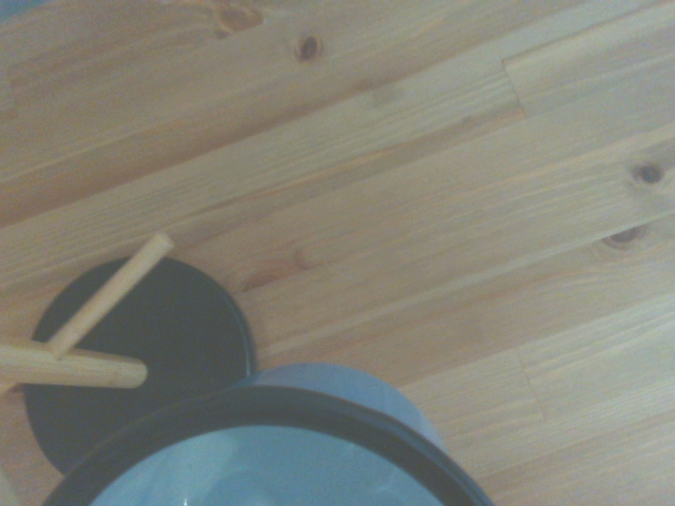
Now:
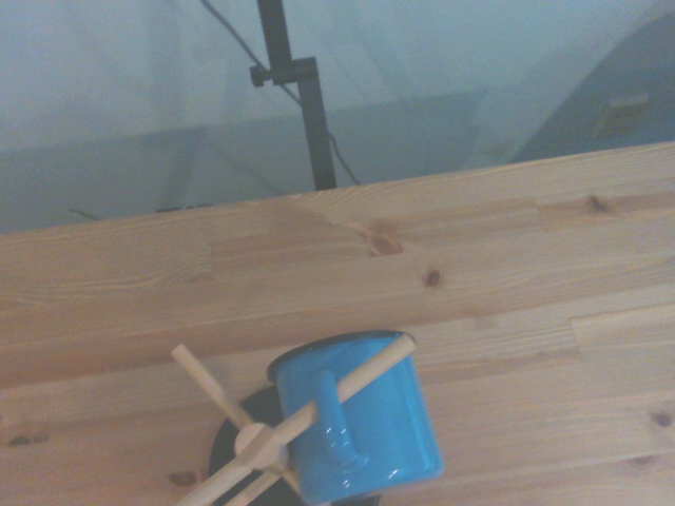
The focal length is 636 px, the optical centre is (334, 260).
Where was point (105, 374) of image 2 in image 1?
out of view
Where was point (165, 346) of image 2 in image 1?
out of view
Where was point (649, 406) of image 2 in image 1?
[628, 158]
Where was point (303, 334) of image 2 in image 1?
[143, 162]
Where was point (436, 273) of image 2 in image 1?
[312, 41]
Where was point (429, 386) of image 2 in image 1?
[320, 196]
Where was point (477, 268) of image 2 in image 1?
[367, 22]
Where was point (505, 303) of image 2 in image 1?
[412, 62]
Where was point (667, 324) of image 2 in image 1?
[645, 41]
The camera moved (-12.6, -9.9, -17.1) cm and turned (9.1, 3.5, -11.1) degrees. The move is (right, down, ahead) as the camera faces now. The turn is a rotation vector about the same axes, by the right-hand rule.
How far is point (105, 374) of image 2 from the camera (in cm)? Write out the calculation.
Match in image 1: out of view, so can't triangulate
Depth ~ 62.3 cm
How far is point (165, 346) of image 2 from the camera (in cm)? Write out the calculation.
Match in image 1: out of view, so can't triangulate
Depth ~ 63.2 cm
